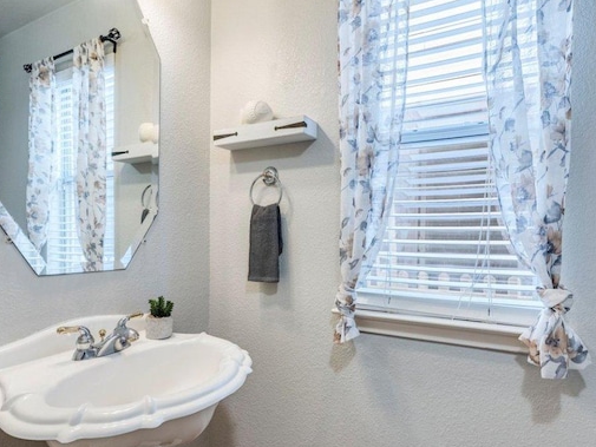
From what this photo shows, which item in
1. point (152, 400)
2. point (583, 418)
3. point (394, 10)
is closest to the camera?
point (152, 400)

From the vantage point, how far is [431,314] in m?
1.27

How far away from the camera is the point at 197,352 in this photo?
1.21 metres

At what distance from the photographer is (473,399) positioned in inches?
46.9

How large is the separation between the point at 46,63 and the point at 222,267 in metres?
1.01

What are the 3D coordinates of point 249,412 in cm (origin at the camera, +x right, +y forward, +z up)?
(-22, 159, -85)

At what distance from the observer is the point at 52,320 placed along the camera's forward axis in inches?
43.5

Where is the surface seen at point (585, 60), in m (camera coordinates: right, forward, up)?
(0.87, 1.07, 0.49)

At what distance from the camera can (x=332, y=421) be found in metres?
1.41

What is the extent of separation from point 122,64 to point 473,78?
4.22 feet

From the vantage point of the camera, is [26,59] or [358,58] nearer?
[26,59]

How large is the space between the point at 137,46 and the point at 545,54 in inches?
55.8

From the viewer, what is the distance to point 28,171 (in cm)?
106

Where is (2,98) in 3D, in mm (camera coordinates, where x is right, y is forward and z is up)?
(-838, 992, 355)

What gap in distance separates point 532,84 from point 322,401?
135 cm

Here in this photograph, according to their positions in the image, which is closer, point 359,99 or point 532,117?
point 532,117

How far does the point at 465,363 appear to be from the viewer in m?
1.20

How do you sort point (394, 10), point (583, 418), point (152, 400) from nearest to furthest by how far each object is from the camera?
1. point (152, 400)
2. point (583, 418)
3. point (394, 10)

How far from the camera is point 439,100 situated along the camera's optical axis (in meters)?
1.27

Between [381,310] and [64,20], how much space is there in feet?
4.91

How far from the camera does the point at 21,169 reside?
1040 mm

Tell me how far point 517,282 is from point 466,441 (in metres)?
0.56
